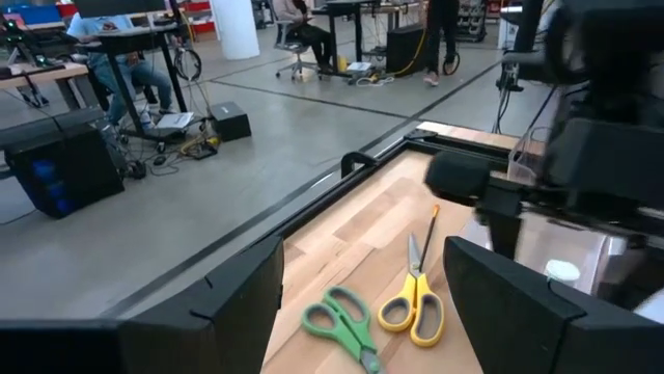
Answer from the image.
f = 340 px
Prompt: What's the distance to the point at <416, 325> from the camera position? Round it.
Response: around 0.4 metres

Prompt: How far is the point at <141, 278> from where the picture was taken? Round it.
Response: around 1.8 metres

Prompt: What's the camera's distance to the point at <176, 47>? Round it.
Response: around 3.0 metres

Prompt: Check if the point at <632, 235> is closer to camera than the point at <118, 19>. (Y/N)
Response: Y

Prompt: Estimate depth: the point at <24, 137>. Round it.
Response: around 2.2 metres

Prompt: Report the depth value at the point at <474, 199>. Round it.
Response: around 0.2 metres

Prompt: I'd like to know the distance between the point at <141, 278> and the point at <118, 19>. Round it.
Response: around 2.3 metres

